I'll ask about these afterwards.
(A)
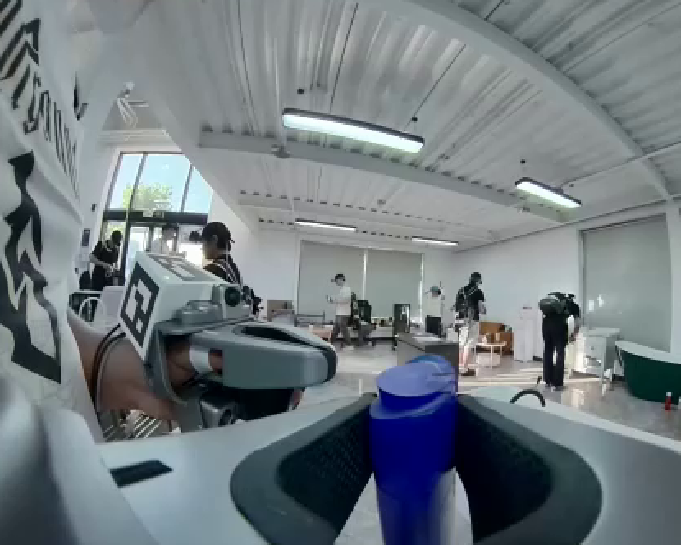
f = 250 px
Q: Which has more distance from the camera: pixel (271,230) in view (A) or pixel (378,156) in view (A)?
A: pixel (271,230) in view (A)
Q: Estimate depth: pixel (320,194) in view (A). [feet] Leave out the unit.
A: 14.0
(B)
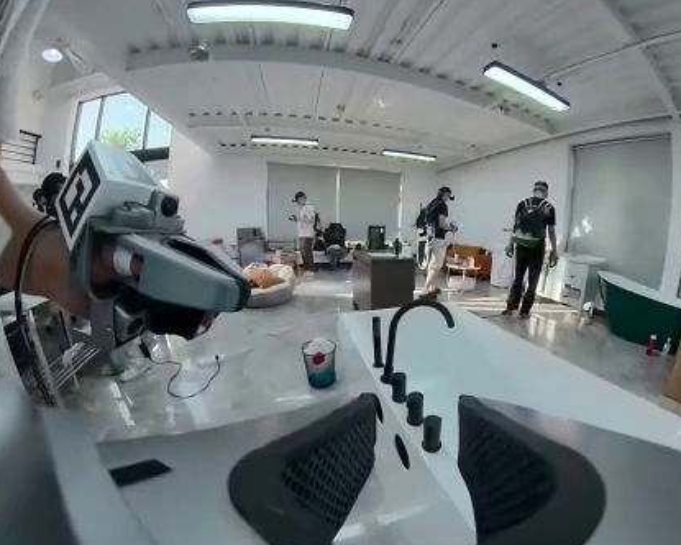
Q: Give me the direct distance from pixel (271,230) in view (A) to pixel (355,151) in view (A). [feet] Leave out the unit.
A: 12.5
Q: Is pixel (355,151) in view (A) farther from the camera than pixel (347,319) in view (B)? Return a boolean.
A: true
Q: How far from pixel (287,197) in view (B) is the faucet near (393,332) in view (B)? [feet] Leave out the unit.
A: 17.5
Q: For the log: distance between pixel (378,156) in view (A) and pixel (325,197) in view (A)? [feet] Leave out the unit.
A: 5.7
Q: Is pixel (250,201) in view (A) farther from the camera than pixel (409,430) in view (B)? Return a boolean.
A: true
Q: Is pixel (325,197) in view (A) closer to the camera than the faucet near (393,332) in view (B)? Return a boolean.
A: false
